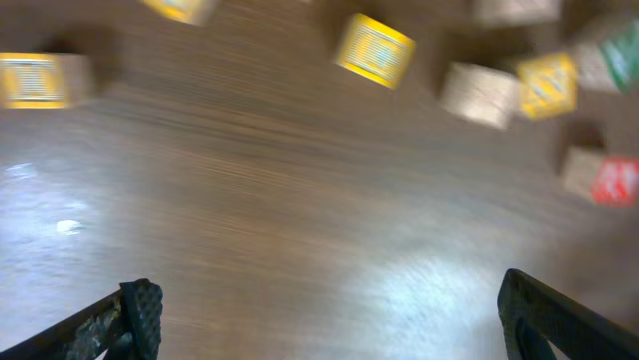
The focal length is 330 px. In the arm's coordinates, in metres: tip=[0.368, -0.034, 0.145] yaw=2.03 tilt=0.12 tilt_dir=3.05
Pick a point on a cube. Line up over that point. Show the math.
Cube: at (45, 79)
Going straight down, the gripper lands at: (305, 153)
Offset right in the image ≈ -0.148 m
Offset up in the image ≈ 0.054 m
Image right, in the arm's axes = (cos(yaw), sin(yaw)) = (cos(2.03), sin(2.03)) = (-0.443, 0.896)
Image up, in the arm's axes = (-sin(yaw), cos(yaw)) = (-0.896, -0.443)
Move = offset right × image right + offset up × image up = -0.148 × (-0.443, 0.896) + 0.054 × (-0.896, -0.443) = (0.017, -0.157) m
Target = tip + move = (0.368, -0.034) + (0.017, -0.157) = (0.385, -0.191) m
Distance to move = √(0.017² + (-0.157)²) = 0.158 m
Lined up to begin with (within 0.02 m)? 0.158 ≥ 0.02, so no
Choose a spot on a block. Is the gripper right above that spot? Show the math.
Block: at (375, 49)
Going straight down, the gripper lands at: (305, 153)
Offset right in the image ≈ 0.040 m
Offset up in the image ≈ 0.070 m
Image right, in the arm's axes = (cos(yaw), sin(yaw)) = (cos(2.03), sin(2.03)) = (-0.443, 0.896)
Image up, in the arm's axes = (-sin(yaw), cos(yaw)) = (-0.896, -0.443)
Move = offset right × image right + offset up × image up = 0.040 × (-0.443, 0.896) + 0.070 × (-0.896, -0.443) = (-0.080, 0.005) m
Target = tip + move = (0.368, -0.034) + (-0.080, 0.005) = (0.288, -0.029) m
Distance to move = √((-0.080)² + 0.005²) = 0.080 m
Lined up (within 0.02 m)? 0.080 ≥ 0.02, so no
